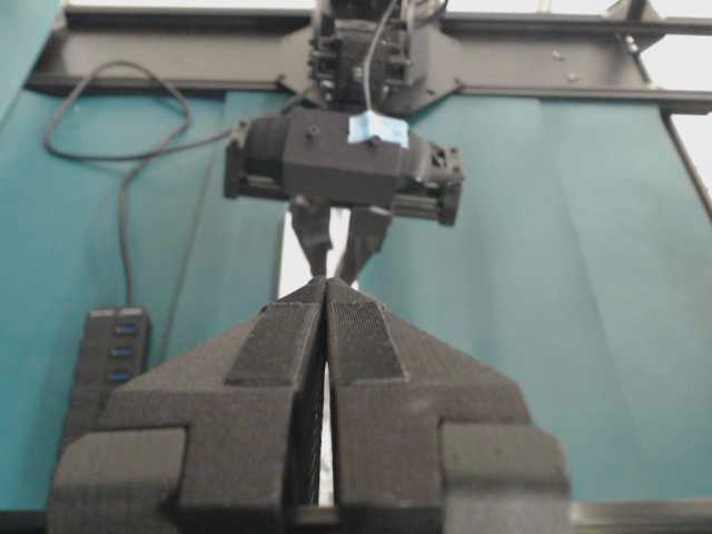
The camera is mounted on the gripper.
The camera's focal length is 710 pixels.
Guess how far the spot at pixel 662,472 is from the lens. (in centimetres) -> 46.4 centimetres
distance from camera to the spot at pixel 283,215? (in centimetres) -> 63.8 centimetres
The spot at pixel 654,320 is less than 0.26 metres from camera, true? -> No
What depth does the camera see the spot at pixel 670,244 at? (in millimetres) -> 618 millimetres
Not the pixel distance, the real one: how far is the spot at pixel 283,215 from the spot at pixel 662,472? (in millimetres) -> 364 millimetres
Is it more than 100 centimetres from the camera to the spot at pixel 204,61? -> No
